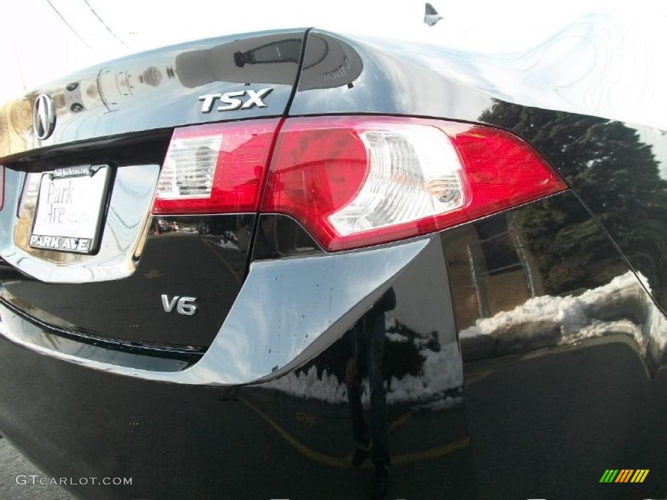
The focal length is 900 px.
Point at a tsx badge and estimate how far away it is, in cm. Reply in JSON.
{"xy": [234, 100], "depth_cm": 139.3}
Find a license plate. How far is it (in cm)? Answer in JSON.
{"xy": [71, 209], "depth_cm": 166.6}
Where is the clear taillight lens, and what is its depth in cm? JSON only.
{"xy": [353, 176], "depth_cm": 132.0}
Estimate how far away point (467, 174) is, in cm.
131.4
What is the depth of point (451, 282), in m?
1.29
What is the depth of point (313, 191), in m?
1.33
